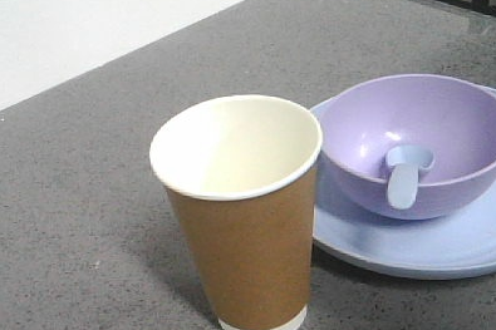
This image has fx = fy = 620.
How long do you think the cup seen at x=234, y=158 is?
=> 140 mm
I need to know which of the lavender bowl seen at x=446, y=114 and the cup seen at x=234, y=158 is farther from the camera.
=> the lavender bowl
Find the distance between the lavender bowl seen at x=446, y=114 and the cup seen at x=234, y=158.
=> 200 mm
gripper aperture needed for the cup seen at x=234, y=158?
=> 74 mm
